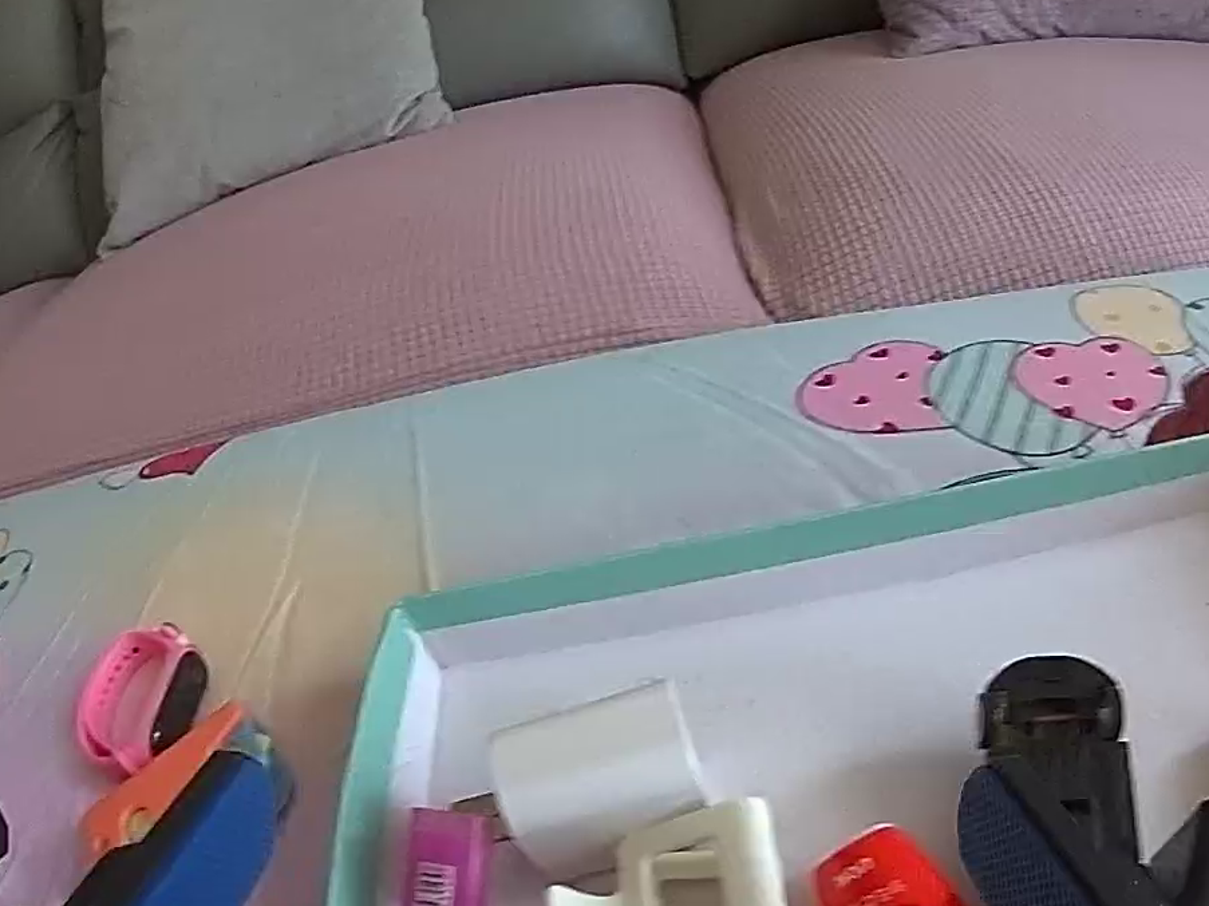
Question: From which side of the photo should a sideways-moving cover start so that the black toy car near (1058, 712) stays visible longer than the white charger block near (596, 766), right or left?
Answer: Left

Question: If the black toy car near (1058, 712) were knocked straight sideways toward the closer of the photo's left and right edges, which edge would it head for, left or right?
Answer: Right

